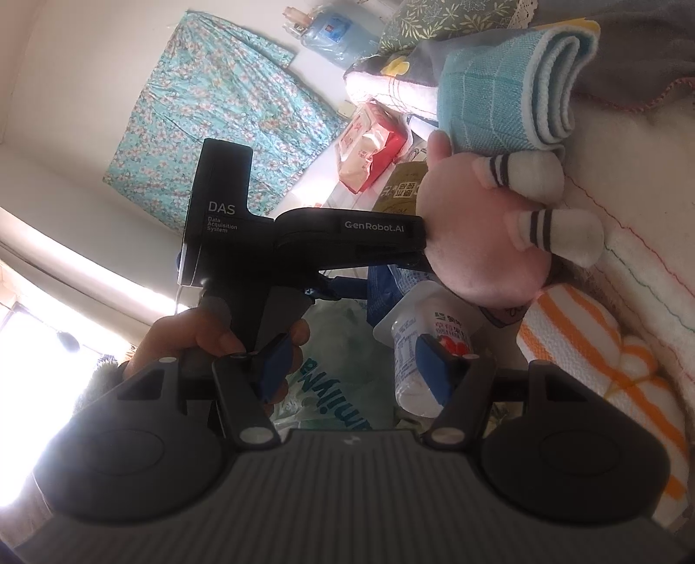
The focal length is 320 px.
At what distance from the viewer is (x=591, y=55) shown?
8.8 cm

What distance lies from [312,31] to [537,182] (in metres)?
1.611

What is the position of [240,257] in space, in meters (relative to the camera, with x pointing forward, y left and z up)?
(0.175, 0.062, 0.003)

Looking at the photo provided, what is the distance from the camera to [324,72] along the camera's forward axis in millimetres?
1610

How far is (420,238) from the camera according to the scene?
0.187m

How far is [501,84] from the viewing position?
0.121 meters

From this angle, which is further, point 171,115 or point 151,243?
point 151,243

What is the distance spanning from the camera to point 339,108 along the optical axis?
1753 millimetres

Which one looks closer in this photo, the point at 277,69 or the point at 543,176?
the point at 543,176

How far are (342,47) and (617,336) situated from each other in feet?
5.485

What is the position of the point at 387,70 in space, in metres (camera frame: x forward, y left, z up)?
(0.362, -0.046, 0.245)

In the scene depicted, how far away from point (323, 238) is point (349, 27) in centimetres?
161.9

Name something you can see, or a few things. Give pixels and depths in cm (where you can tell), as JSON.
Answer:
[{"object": "small bottle", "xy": [408, 362]}, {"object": "orange-striped plush", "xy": [608, 360], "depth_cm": 9.8}]

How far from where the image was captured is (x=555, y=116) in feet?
0.351

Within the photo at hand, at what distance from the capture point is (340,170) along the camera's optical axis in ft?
1.572

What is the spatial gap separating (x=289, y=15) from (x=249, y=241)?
5.453 ft

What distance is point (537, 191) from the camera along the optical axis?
13.4cm

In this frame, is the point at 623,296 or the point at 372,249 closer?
the point at 623,296
